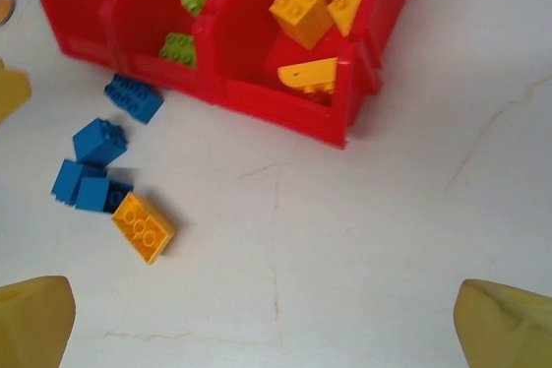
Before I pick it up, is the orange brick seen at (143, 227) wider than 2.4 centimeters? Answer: yes
